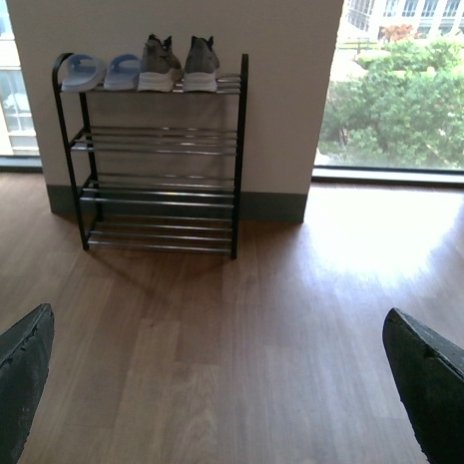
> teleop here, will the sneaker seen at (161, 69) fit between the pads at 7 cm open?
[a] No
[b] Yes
a
